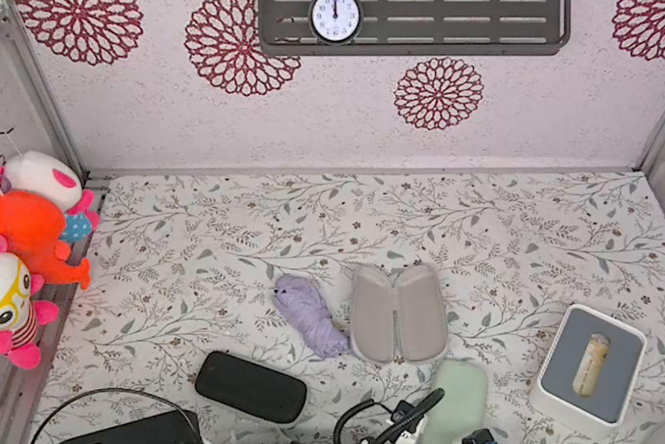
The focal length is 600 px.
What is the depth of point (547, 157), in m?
1.28
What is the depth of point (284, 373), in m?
0.94
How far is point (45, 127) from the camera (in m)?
1.15
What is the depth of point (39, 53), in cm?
105.8
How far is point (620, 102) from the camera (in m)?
1.17
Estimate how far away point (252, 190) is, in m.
1.21
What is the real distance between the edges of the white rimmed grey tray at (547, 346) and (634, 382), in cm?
13.7
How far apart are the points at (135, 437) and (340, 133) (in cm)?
83.7
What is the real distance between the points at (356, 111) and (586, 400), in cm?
65.6
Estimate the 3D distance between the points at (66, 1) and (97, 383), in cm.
62.5
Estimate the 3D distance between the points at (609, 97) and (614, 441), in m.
0.64
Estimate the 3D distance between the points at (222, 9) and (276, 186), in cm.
36.3
